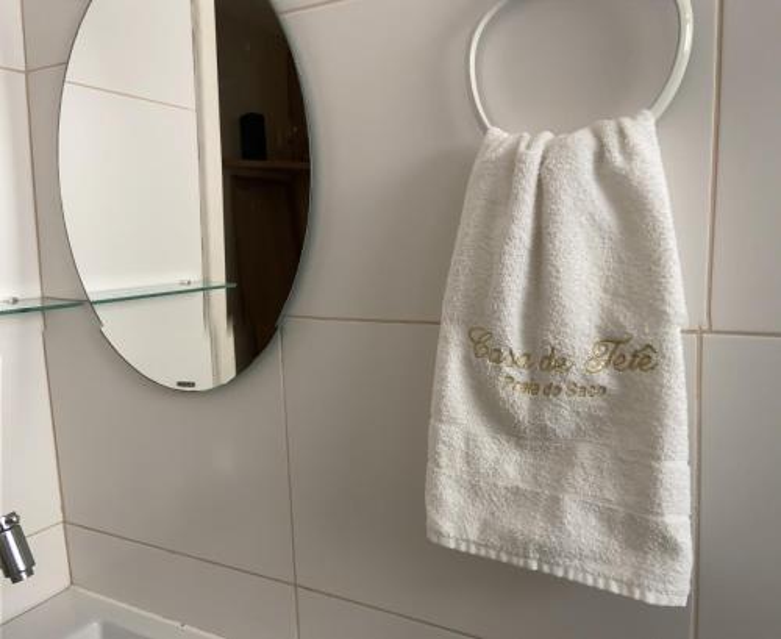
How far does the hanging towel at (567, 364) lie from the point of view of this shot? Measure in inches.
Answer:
31.2
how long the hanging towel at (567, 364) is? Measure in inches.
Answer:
14.2
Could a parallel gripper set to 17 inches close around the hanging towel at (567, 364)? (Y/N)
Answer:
Y
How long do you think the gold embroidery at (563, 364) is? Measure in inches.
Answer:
5.8
